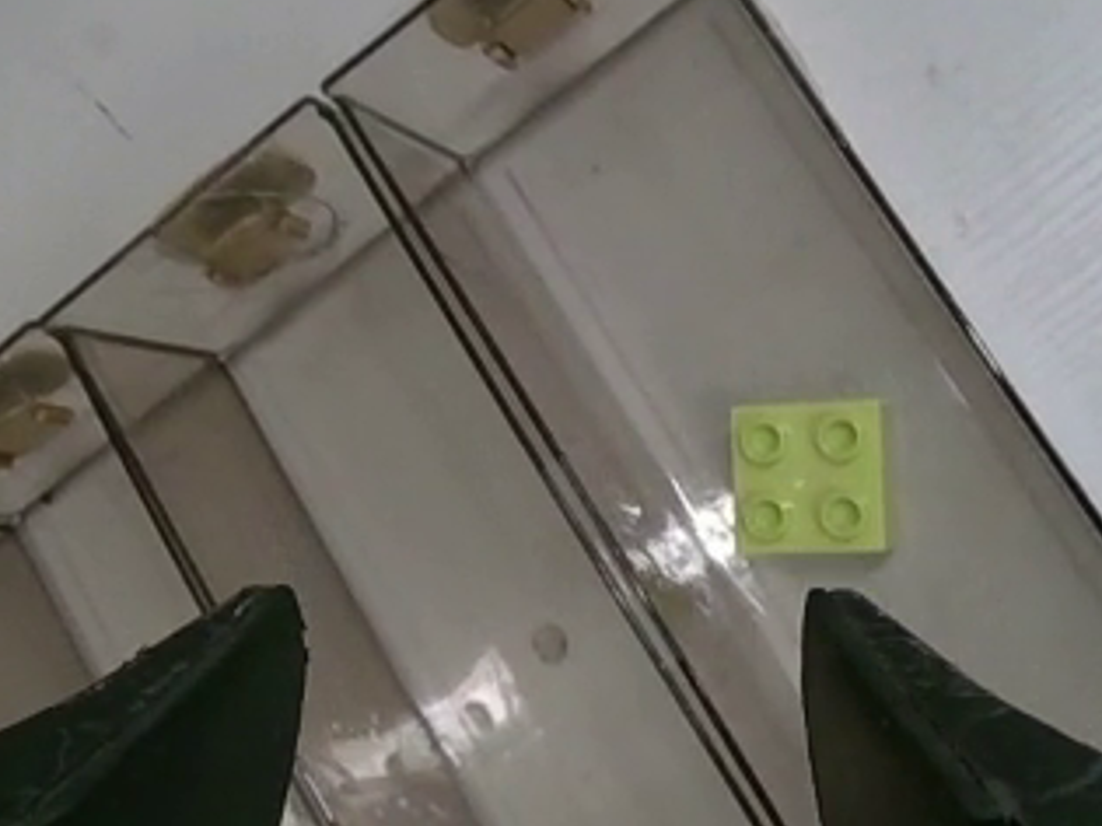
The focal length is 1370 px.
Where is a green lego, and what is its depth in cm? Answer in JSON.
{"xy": [806, 456], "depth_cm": 28.3}
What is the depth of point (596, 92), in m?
0.321
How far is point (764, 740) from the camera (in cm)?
30.6
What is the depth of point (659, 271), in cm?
31.6
